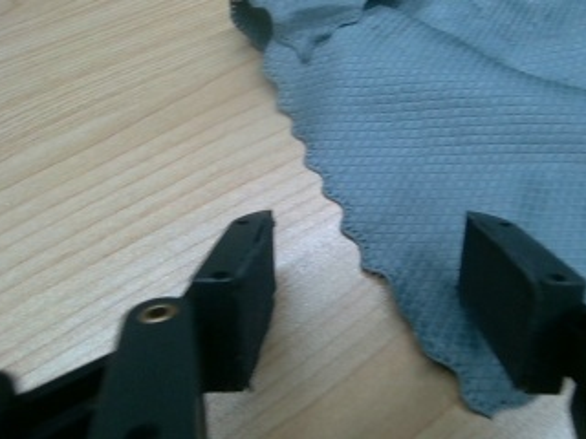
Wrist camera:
Query: please estimate depth for point 266,50
Use m.
Result: 0.157
Query: please estimate depth for point 469,286
Use m.
Result: 0.084
Query: please estimate depth for point 488,86
Use m.
Result: 0.131
Query: please estimate depth for point 123,138
Use m.
Result: 0.143
Query: please estimate depth for point 257,299
Use m.
Result: 0.079
